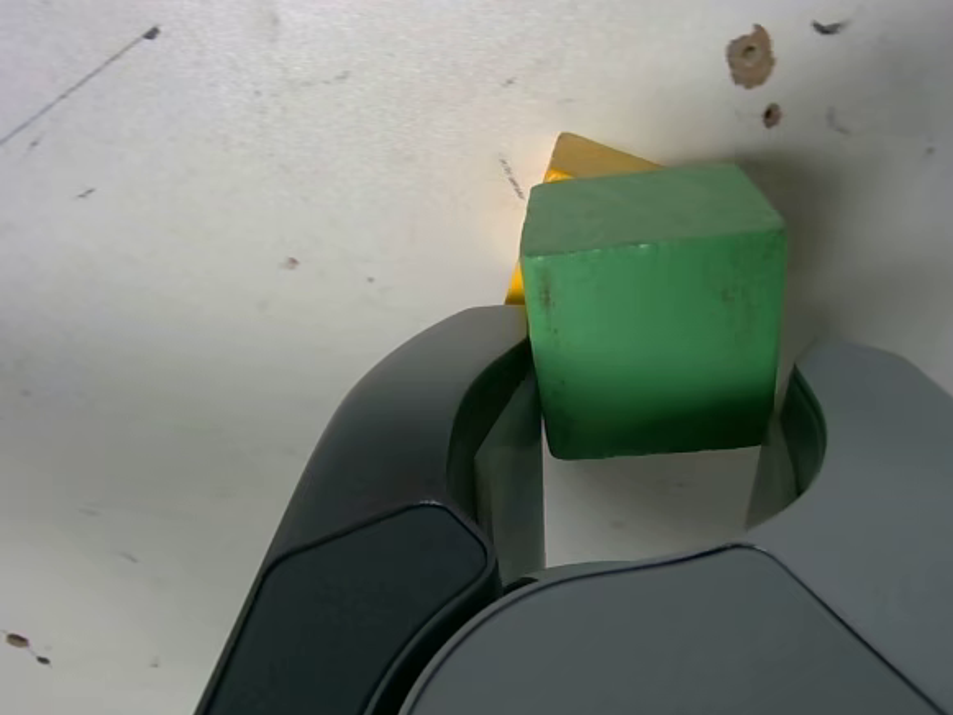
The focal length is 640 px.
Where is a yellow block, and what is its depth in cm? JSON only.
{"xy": [578, 156], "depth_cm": 15.2}
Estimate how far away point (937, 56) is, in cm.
14.2
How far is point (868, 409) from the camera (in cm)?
8.5
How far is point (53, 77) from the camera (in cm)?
16.7
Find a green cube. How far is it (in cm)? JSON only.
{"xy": [653, 269], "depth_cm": 9.1}
